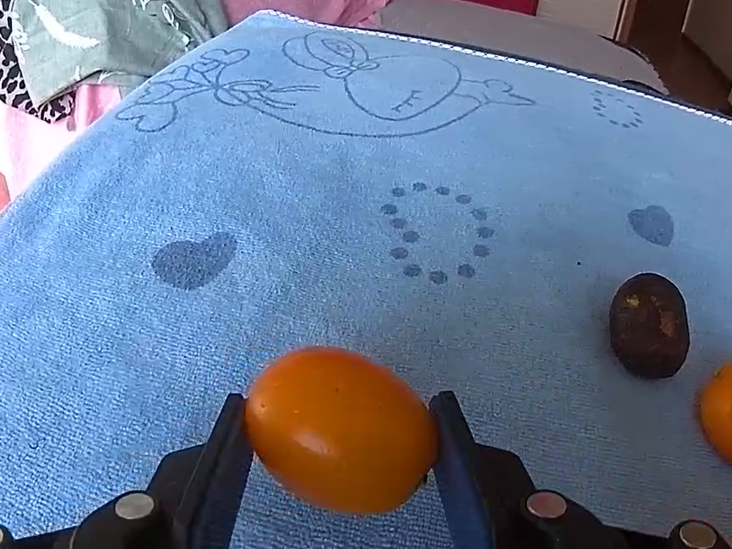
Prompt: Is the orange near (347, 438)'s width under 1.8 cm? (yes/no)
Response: No.

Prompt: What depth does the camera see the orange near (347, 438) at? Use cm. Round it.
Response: 10 cm.

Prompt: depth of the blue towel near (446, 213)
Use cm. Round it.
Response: 24 cm.

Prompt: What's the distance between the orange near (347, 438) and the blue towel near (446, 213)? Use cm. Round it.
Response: 16 cm.

